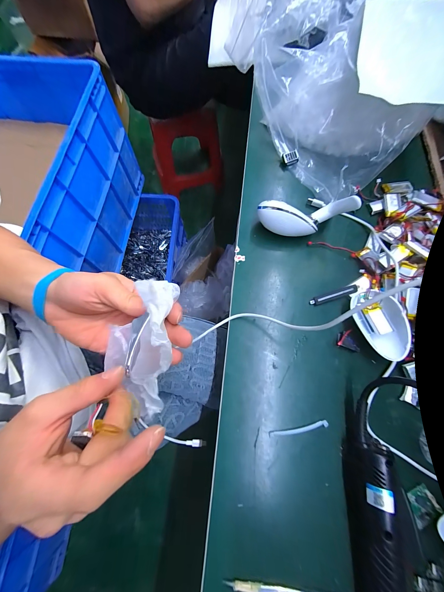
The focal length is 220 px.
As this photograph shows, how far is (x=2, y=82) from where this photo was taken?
58.9 cm

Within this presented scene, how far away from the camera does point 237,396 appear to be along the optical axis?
259mm

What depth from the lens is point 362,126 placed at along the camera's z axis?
30.4 centimetres

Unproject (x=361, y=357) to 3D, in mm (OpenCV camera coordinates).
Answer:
(172, 76, 268)

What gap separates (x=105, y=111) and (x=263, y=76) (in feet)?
1.603

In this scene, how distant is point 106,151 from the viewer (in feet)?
1.983

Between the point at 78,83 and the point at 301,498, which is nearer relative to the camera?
the point at 301,498

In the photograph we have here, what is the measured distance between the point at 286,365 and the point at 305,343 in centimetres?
3.7

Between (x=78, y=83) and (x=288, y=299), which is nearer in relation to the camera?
(x=288, y=299)

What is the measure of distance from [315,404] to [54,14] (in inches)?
60.59

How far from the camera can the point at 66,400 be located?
16.1 cm

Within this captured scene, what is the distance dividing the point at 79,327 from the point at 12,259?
13.9 cm

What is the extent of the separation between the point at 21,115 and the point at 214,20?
0.637 meters

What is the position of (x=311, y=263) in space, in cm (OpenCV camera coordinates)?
(12.6, -4.6, 30.8)

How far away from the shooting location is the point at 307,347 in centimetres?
27.4

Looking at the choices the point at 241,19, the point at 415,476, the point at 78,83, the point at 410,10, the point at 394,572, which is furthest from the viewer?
the point at 78,83

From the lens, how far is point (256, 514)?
22.6 centimetres

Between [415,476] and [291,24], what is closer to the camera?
[415,476]

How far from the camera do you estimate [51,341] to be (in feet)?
1.054

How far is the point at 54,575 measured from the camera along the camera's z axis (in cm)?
75.0

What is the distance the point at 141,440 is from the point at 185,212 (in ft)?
3.754

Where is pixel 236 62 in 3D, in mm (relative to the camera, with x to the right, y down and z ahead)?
(28, -448, 417)

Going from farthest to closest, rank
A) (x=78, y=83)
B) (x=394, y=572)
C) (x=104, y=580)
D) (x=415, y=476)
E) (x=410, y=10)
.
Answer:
(x=104, y=580) → (x=78, y=83) → (x=410, y=10) → (x=415, y=476) → (x=394, y=572)
